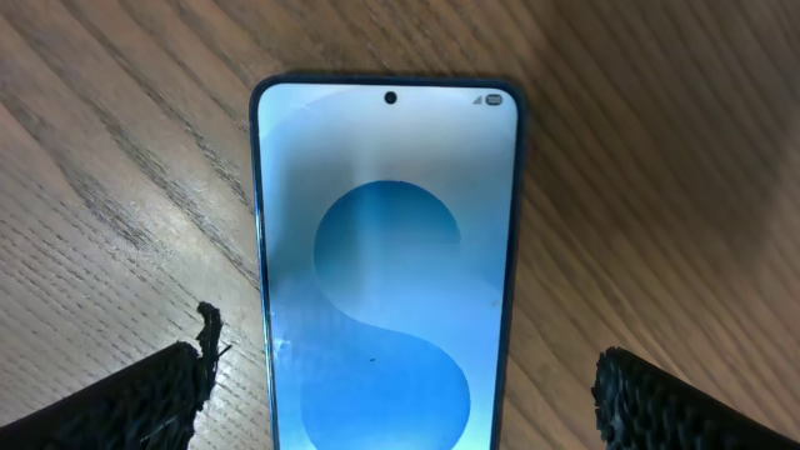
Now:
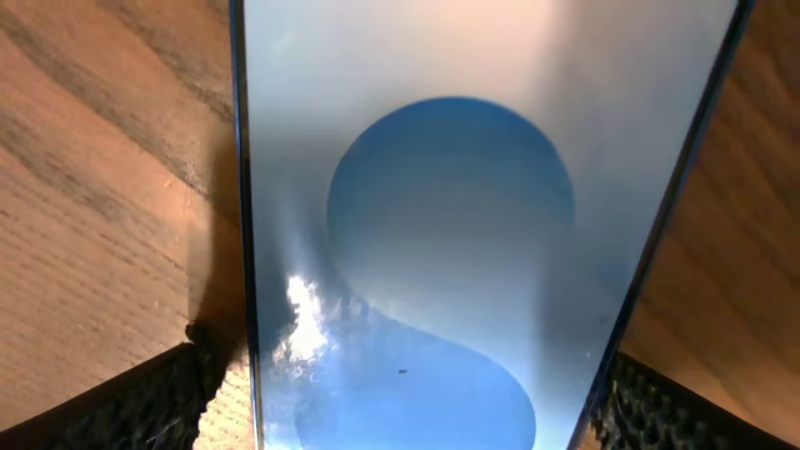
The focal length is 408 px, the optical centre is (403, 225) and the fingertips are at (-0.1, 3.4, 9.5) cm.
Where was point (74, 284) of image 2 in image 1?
[94, 293]
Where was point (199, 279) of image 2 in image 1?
[194, 297]
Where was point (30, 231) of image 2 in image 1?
[74, 252]
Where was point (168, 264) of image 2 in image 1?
[173, 283]
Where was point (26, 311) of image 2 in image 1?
[47, 312]
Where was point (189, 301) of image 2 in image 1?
[181, 313]
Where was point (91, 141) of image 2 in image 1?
[141, 195]
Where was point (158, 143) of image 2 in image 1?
[187, 202]
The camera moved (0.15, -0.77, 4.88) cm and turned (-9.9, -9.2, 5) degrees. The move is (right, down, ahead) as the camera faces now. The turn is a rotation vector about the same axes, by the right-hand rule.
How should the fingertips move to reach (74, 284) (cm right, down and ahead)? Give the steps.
Match in image 1: (94, 293)
Lens distortion: small
Without the rotation = (94, 293) rotated by (9.9, 9.2, -5) degrees = (194, 240)
Parallax in x = 194 - 74 = 120 px
Pixels from centre = 194 - 403 = -209 px
Depth = (focal length · move right - pixels from centre · move ahead) / parallax = (408 · 0.15 - (-209) · 4.88) / 120 = (61.2 - (-1019.92)) / 120 = 1081.12 / 120 = 9.0 cm
Right of the camera = (x - centre x) · depth / focal length = (74 - 403) · 9.0 / 408 = -7.3 cm
Down from the camera = (y - centre y) · depth / focal length = (284 - 225) · 9.0 / 408 = 1.3 cm
From the fingertips = (right, down, depth) - fingertips = (-7.3, 1.3, 9.0) - (-0.1, 3.4, 9.5) = (-7.2, -2.1, -0.5) cm
If I closed now, would that point be between the fingertips? no
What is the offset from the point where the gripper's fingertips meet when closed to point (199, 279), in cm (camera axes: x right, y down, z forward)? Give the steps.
Match in image 1: (194, 297)
Lens distortion: small
Without the rotation = (194, 297) rotated by (9.9, 9.2, -5) degrees = (277, 237)
Parallax in x = 277 - 199 = 78 px
Pixels from centre = 277 - 403 = -126 px
Depth = (focal length · move right - pixels from centre · move ahead) / parallax = (408 · 0.15 - (-126) · 4.88) / 78 = (61.2 - (-614.88)) / 78 = 676.08 / 78 = 8.7 cm
Right of the camera = (x - centre x) · depth / focal length = (199 - 403) · 8.7 / 408 = -4.3 cm
Down from the camera = (y - centre y) · depth / focal length = (279 - 225) · 8.7 / 408 = 1.2 cm
From the fingertips = (right, down, depth) - fingertips = (-4.3, 1.2, 8.7) - (-0.1, 3.4, 9.5) = (-4.2, -2.2, -0.8) cm
If I closed now, would that point be between the fingertips? no
